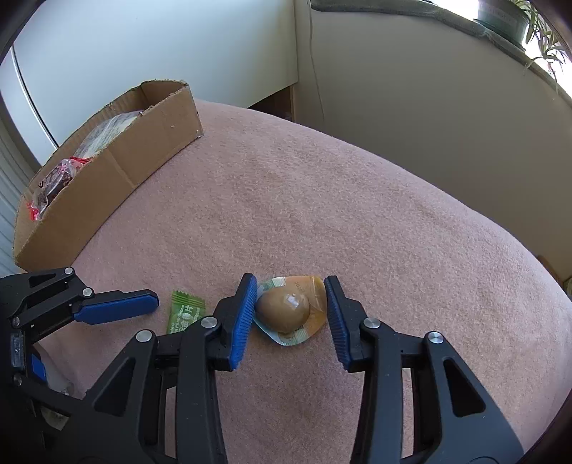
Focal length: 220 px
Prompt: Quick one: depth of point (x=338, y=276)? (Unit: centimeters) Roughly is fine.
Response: 13

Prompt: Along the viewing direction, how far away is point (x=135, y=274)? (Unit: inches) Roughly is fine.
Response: 5

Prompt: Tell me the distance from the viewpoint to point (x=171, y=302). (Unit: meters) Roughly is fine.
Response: 0.12

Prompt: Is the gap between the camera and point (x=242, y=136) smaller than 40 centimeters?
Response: Yes.

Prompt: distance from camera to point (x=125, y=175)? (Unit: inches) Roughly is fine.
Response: 6

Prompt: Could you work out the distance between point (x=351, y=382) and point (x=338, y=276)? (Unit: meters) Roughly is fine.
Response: 0.06

